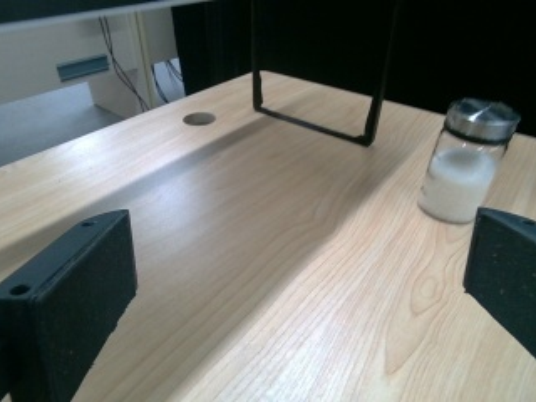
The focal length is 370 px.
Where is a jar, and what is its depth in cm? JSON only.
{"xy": [479, 121], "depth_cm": 31.2}
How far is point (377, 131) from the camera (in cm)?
53.2
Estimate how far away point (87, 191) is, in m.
0.415
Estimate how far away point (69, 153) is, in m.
0.489
